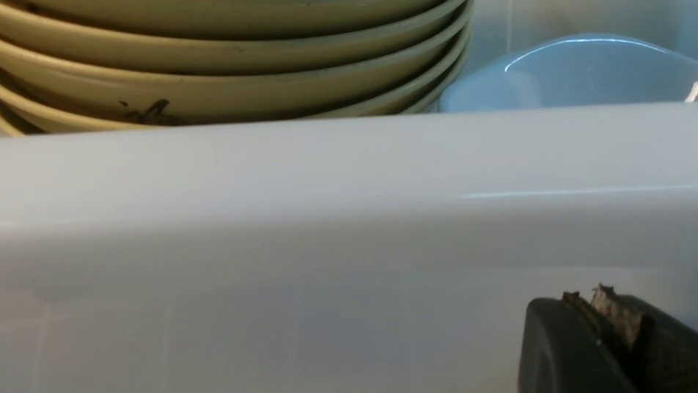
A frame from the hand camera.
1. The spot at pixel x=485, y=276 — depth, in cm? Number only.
13.9
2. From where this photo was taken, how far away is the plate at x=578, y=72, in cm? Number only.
28.9
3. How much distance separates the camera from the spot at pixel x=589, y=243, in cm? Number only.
13.2
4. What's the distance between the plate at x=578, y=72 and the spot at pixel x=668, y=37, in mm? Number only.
114
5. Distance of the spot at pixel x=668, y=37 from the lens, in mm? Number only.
367
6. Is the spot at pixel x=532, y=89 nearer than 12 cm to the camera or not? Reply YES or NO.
NO
